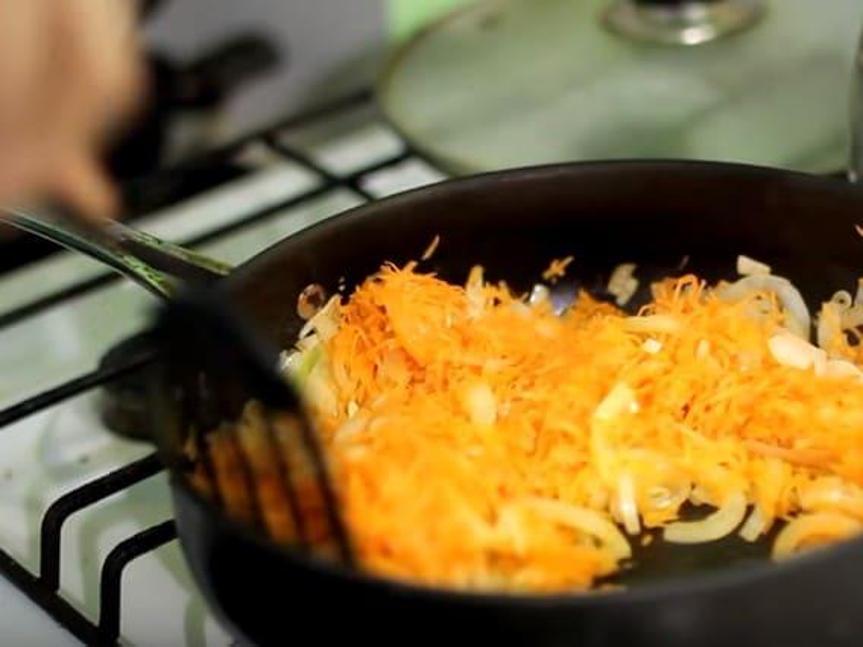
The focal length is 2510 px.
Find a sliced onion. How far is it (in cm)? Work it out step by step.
Position in the image: (581, 523)
Opposite edges: (524, 498), (631, 552)
Size in the image = √((631 − 524)² + (552 − 498)²) = 120 px
True size ≈ 3.5 cm
Depth = focal length × true size ÷ size in the image = 2510 × 3.5 ÷ 120 = 73.2 cm
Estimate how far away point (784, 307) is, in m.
0.82
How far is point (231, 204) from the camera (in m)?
1.03
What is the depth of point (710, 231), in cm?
82.3
